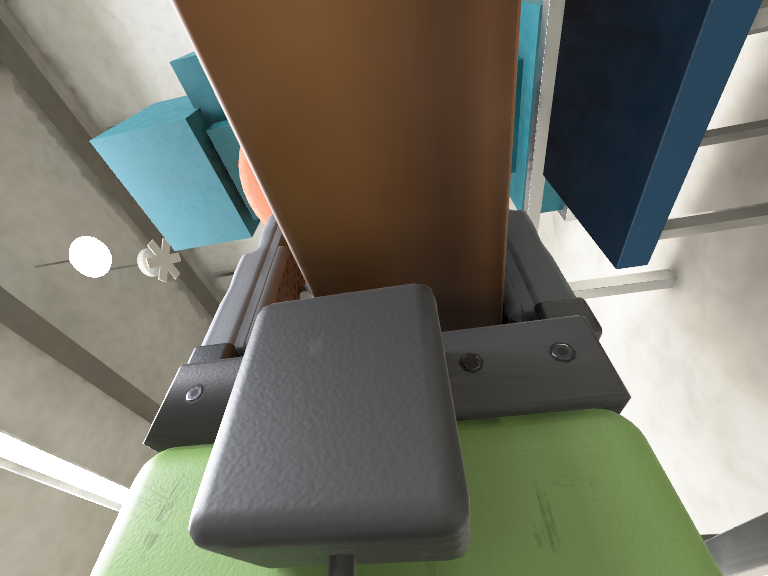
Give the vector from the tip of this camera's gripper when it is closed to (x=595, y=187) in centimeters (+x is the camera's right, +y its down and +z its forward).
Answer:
(37.2, -14.5, 43.6)

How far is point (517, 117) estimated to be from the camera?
162.9cm

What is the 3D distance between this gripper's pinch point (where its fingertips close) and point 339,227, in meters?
0.084

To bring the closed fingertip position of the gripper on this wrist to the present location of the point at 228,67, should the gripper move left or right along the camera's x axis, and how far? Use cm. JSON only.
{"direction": "left", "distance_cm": 2.4}

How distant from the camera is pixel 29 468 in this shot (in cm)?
293.2

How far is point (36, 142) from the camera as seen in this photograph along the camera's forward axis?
4.021m

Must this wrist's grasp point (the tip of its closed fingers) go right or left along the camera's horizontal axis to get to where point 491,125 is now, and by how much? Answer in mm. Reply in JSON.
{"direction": "right", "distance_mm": 19}

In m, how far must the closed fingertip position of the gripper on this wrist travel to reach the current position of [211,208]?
2.041

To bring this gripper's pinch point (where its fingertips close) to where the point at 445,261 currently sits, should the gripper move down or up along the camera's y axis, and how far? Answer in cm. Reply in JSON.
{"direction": "down", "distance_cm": 2.5}

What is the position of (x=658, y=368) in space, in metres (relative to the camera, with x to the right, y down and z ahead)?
(1.085, 0.318, 1.333)

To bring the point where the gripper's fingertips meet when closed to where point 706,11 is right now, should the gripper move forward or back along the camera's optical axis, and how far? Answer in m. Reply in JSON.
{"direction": "forward", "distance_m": 0.181}

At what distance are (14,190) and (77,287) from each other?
1213mm

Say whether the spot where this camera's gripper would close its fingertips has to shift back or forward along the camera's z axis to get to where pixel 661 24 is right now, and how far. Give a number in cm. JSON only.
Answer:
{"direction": "forward", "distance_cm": 23.9}

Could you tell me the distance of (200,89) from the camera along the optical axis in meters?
1.645

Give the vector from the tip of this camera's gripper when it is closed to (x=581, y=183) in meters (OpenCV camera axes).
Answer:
(0.375, -0.167, 0.484)

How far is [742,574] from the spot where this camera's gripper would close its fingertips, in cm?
65.9

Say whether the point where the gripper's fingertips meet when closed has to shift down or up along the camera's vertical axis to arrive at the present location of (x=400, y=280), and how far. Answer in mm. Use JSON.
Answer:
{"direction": "down", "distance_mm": 29}

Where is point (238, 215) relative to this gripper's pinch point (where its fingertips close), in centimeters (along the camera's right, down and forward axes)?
(-83.3, -38.4, 177.6)

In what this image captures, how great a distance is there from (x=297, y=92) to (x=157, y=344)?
6440mm

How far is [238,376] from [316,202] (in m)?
0.037
